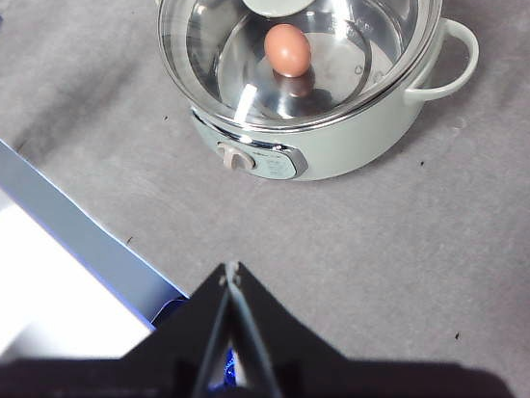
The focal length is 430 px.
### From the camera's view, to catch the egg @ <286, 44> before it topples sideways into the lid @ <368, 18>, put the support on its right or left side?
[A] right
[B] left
A

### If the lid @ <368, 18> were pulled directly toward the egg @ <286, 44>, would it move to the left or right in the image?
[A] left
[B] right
A

